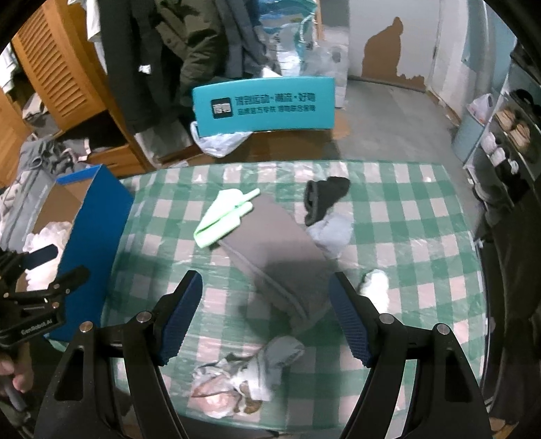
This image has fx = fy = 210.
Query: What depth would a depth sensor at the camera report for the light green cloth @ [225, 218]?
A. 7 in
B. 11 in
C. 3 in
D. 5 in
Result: B
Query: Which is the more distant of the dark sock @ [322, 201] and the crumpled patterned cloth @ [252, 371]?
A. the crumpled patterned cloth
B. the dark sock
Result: B
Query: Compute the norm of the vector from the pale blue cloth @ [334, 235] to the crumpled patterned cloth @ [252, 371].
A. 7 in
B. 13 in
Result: A
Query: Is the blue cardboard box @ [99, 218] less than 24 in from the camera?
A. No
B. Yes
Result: B
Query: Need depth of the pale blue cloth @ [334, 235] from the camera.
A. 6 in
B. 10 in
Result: B
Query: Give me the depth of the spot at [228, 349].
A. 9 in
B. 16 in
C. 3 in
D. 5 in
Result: A
